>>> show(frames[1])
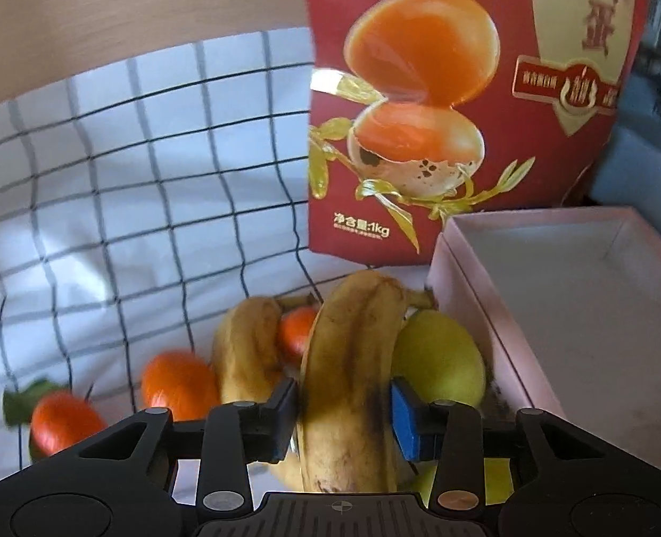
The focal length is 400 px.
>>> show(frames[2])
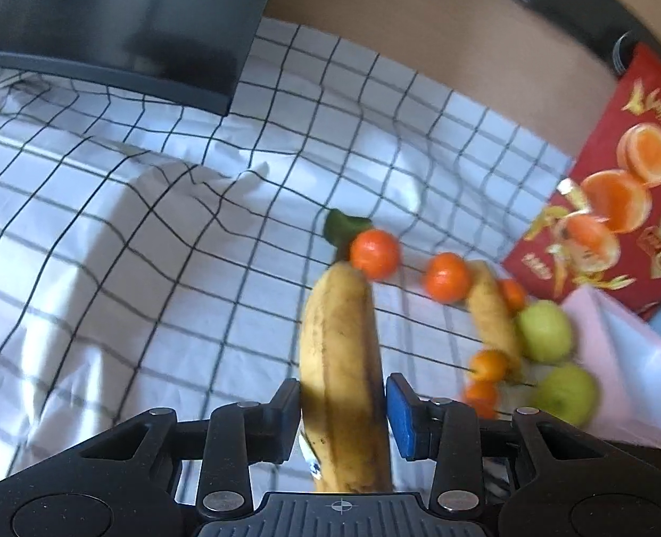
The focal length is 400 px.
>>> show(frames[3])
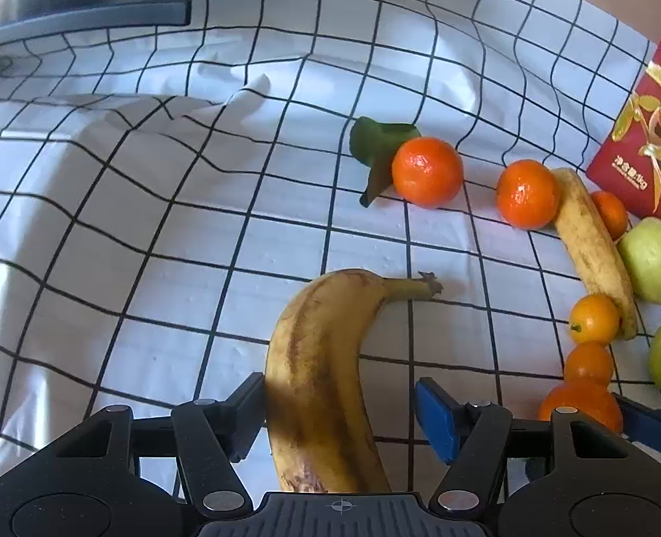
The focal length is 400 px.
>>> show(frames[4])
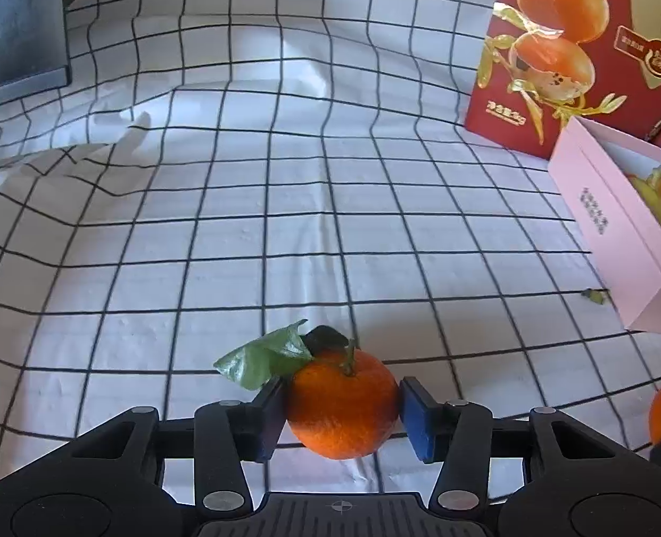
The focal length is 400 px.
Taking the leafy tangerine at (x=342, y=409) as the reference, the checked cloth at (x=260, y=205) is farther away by 155 mm.
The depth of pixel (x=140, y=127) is 307 mm.
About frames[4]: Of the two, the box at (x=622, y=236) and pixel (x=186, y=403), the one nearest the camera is pixel (x=186, y=403).
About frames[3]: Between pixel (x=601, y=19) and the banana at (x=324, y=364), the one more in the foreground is the banana at (x=324, y=364).
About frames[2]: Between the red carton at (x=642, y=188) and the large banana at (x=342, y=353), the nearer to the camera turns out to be the large banana.
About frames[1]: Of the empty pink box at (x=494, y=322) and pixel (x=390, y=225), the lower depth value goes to the empty pink box at (x=494, y=322).
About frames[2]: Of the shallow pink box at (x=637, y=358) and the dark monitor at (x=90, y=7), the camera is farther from the shallow pink box.
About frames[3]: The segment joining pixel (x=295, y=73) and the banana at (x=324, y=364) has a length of 229 mm.
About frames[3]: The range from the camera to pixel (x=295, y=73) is 273 mm.
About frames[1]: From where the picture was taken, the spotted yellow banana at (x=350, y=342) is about 148 mm away.
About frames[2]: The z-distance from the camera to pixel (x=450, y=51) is 386 mm.
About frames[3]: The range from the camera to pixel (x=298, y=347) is 133 mm.
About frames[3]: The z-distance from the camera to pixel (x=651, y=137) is 264 mm.
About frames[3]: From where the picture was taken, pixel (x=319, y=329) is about 139 mm away.
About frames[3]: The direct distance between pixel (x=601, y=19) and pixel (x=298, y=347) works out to 400 mm.
